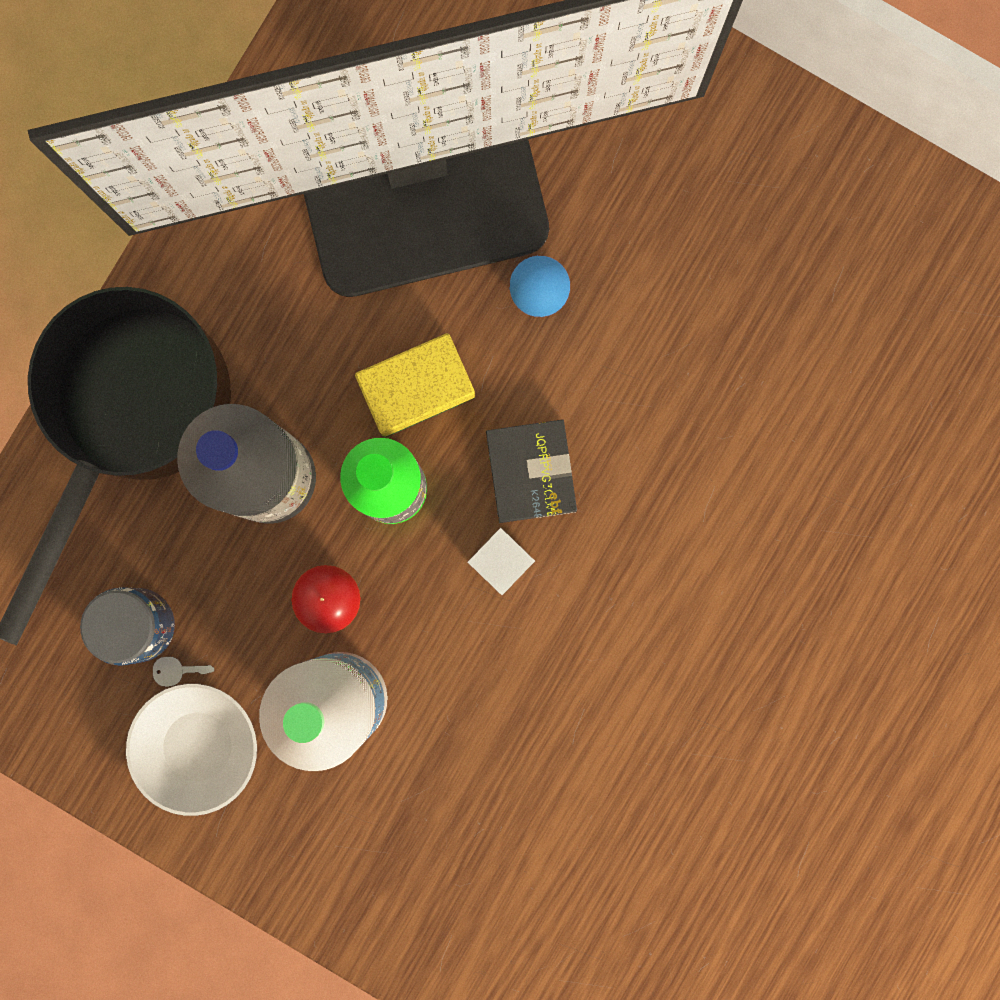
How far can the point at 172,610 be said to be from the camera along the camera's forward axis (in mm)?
1638

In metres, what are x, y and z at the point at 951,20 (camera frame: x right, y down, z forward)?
(0.676, -0.718, 2.604)

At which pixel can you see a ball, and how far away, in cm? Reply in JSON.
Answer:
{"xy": [539, 286], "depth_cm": 159.8}

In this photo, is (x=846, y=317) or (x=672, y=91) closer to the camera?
(x=672, y=91)

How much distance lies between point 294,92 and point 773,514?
25.16 inches

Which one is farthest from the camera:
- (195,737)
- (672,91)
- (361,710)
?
(195,737)

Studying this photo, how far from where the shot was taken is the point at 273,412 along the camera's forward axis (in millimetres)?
1648

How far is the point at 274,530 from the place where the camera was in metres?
1.642

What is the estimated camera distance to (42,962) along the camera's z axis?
2.530m

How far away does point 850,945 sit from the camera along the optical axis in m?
1.620

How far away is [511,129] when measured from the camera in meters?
1.504

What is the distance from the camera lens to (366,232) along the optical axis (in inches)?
64.86

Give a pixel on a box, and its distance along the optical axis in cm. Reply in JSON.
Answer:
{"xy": [531, 471], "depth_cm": 161.8}

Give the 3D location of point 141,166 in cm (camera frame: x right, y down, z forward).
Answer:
(-27.8, -25.9, 134.8)

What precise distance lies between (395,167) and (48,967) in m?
1.502

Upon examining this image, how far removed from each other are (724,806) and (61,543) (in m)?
0.654

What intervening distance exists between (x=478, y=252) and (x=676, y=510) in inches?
12.12

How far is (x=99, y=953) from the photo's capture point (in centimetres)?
253.1

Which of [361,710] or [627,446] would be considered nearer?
[361,710]
